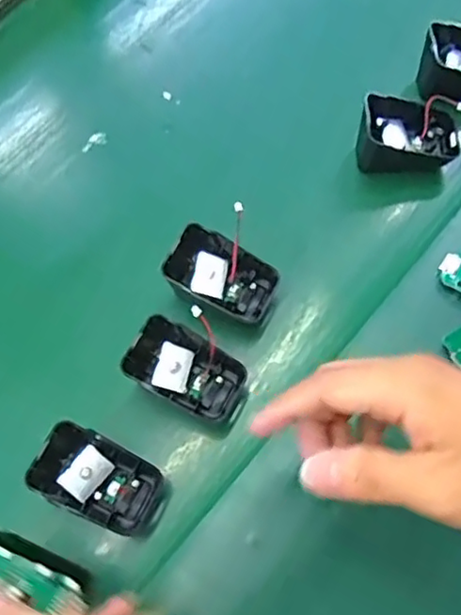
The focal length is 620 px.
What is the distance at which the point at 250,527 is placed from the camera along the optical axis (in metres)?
0.348

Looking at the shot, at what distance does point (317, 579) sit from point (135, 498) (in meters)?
0.115

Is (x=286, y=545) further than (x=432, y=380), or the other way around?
(x=286, y=545)

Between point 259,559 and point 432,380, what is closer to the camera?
point 432,380

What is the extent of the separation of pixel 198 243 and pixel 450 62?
23.6 centimetres

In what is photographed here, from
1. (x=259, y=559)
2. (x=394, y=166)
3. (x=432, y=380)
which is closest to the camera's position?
(x=432, y=380)

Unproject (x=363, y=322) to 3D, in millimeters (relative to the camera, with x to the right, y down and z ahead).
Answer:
(88, 10, 409)

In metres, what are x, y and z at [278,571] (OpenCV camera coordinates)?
(0.027, 0.148, 0.337)

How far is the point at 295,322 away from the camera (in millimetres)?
410

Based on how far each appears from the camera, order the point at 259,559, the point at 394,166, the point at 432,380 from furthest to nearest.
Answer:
the point at 394,166 → the point at 259,559 → the point at 432,380

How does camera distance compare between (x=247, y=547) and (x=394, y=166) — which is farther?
(x=394, y=166)

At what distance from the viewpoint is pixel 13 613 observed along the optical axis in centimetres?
27.1

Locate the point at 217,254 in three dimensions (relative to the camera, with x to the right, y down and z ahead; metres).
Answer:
(-0.008, -0.034, 0.416)

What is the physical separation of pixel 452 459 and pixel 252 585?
150mm

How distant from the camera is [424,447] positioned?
0.258m

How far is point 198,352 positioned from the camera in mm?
388

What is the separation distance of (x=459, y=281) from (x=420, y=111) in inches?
5.16

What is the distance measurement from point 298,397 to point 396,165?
0.754ft

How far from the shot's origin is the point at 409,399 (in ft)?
0.833

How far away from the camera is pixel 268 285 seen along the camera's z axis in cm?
41.3

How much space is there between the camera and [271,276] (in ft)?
1.346

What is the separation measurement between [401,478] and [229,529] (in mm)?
132

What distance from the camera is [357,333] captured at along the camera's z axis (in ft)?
1.327
